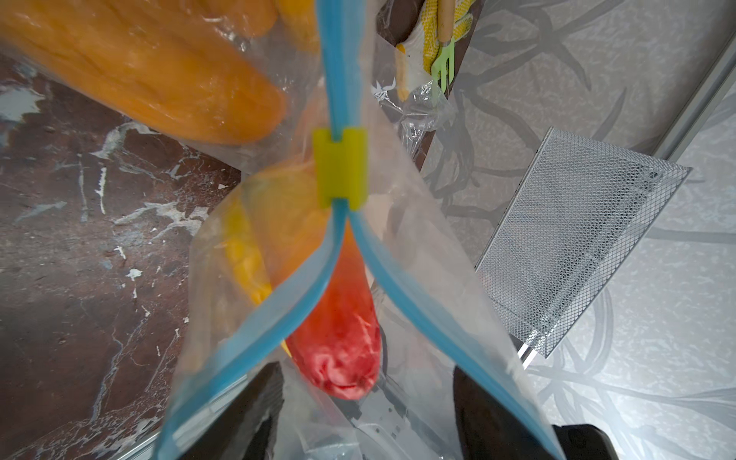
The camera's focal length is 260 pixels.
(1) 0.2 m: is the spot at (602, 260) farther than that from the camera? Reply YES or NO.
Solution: YES
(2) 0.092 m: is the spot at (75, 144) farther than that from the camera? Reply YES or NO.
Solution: YES
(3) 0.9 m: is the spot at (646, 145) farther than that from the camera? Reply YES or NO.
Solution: NO
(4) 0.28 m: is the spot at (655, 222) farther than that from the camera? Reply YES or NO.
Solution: YES
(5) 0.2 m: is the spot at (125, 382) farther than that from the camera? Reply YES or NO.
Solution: YES
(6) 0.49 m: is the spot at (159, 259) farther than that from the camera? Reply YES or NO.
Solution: NO
